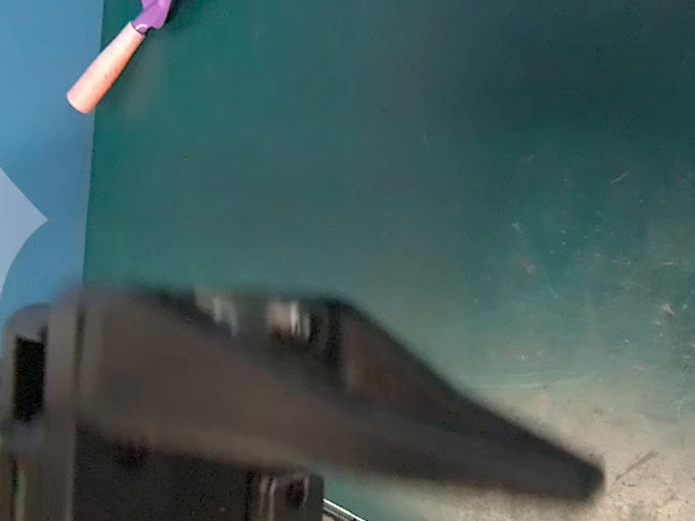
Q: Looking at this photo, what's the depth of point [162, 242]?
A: 60.0 centimeters.
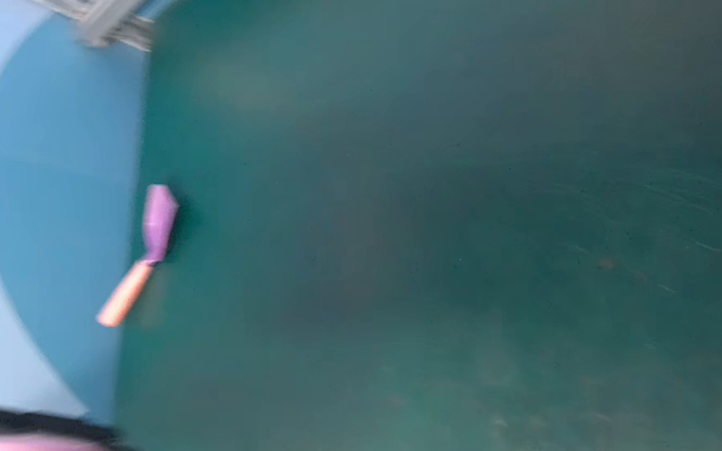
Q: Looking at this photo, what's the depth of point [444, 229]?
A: 41.3 centimeters.
